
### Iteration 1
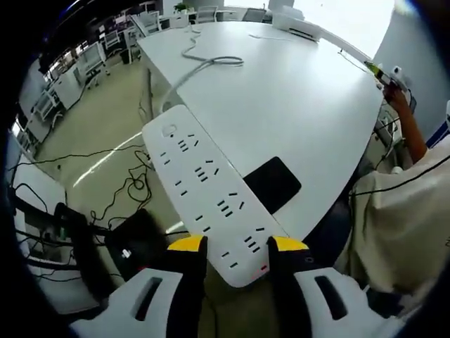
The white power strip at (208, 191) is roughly 7.2 cm across.

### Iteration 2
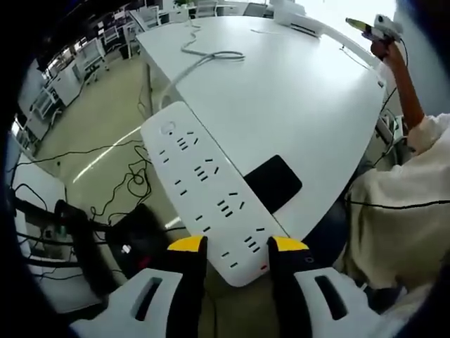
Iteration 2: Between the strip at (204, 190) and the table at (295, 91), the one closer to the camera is the strip.
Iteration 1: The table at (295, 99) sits 24.0 cm from the camera.
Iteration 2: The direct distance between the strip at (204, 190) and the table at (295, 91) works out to 24.2 cm.
